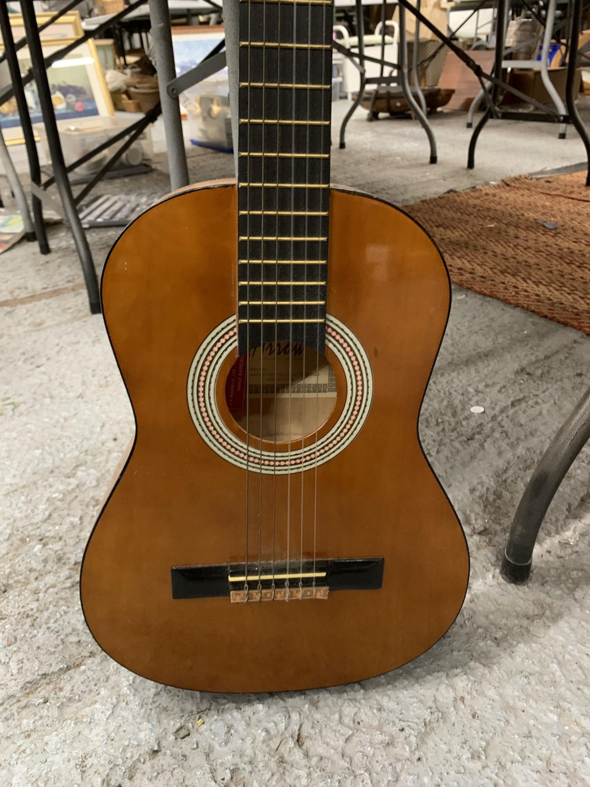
Prompt: The clear plastic storage box at pixel (93, 137) — depth? No need to be exact. Reply in plain English.
Response: Approximately 81 in.

Prompt: What is the direct line distance between the guitar soundhole at pixel (281, 391) and the clear plastic storage box at pixel (93, 137)? No need to be exact. Reply in plain English.
Response: Best guess: 64 in.

Prompt: Which object lies further away from the lens, the fret wire at pixel (283, 45) or the guitar soundhole at pixel (281, 391)? Reply in plain English.
Response: The guitar soundhole.

Prompt: Could you estimate how far the point at (14, 367) is from the camera? No need to be exact. Reply in plain English.
Response: I'd estimate 44 in.

Prompt: Compute the depth of the guitar bridge in camera coordinates. No need to be exact. Reply in plain English.
Response: It's about 25 in away.

Prompt: What's the straight distance from the fret wire at pixel (283, 45) over to the point at (571, 556)? No need to be exact. Reply in plain English.
Response: Estimated: 21 in.

Prompt: depth of the point at (571, 556)
No need to be exact. Reply in plain English.
Response: Maybe 31 in.

